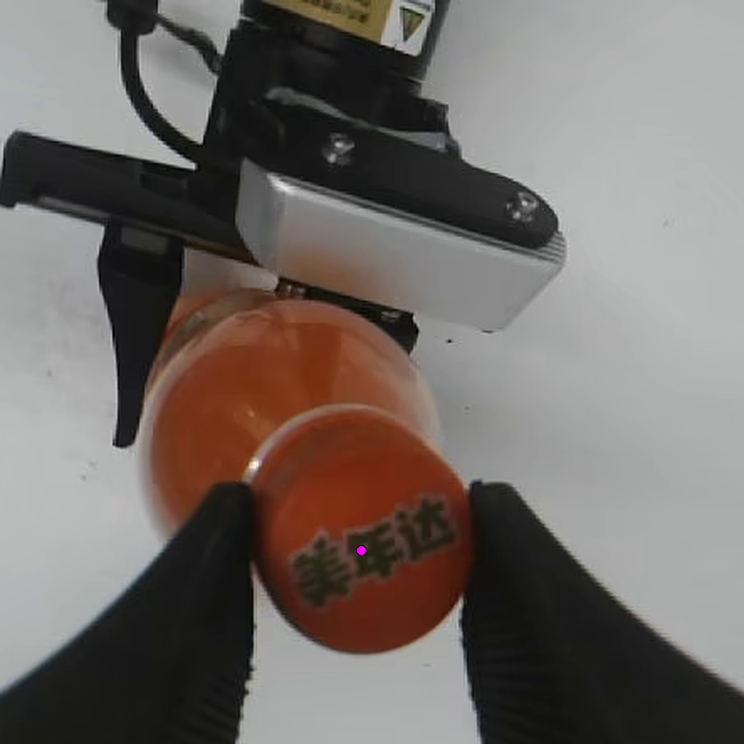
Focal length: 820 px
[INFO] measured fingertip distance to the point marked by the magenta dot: 18 mm
